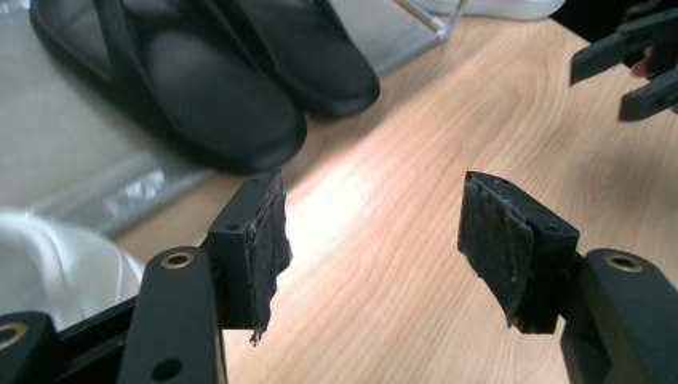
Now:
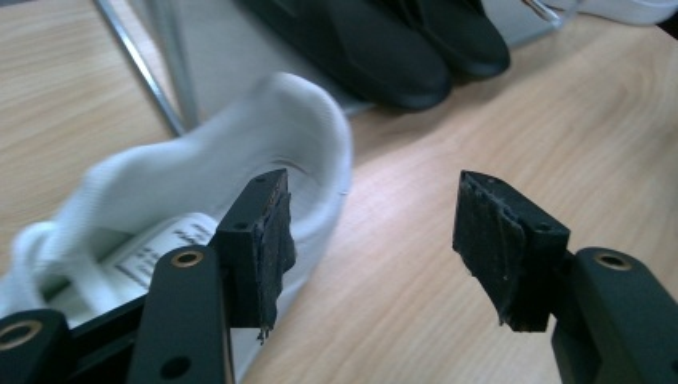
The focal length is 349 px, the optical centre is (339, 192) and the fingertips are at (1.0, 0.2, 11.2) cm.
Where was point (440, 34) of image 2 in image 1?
[294, 74]
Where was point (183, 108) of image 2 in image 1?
out of view
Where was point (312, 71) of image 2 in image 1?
[147, 139]
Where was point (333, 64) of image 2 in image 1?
[166, 131]
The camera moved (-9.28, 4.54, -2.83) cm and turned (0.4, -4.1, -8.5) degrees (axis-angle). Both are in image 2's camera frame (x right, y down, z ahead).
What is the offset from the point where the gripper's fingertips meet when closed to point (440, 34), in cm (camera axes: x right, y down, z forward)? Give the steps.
In image 1: (294, 74)
Lens distortion: small
Without the rotation = (294, 74) rotated by (-0.4, 4.1, 8.5) degrees = (337, 74)
Parallax in x = 337 - 440 = -103 px
Pixels from centre = 337 - 339 = -2 px
Depth = (focal length * move right - pixels from centre * move ahead) / parallax = (349 * (-9.28) - (-2) * (-2.83)) / (-103) = (-3238.72 - 5.66) / (-103) = -3244.38 / (-103) = 31.5 cm
Right of the camera ≈ 9.3 cm
Down from the camera ≈ -14.4 cm
Offset = (right, down, depth) - fingertips = (9.3, -14.4, 31.5) - (1.0, 0.2, 11.2) = (8.3, -14.6, 20.3) cm
Between the fingers? no
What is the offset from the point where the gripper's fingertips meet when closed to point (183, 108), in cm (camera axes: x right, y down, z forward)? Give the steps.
In image 1: out of view, so can't triangulate
Depth ≈ 17.2 cm
Right of the camera = (x - centre x) * depth / focal length = (183 - 339) * 17.2 / 349 = -7.7 cm
Down from the camera = (y - centre y) * depth / focal length = (108 - 192) * 17.2 / 349 = -4.1 cm
Offset = (right, down, depth) - fingertips = (-7.7, -4.1, 17.2) - (1.0, 0.2, 11.2) = (-8.7, -4.3, 6.0) cm
Between the fingers? no
